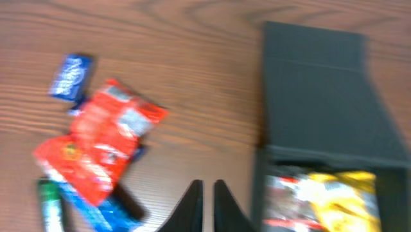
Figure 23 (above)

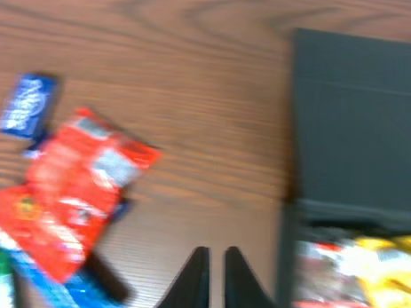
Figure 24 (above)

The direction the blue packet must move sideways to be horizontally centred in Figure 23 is right.
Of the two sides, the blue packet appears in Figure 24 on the left.
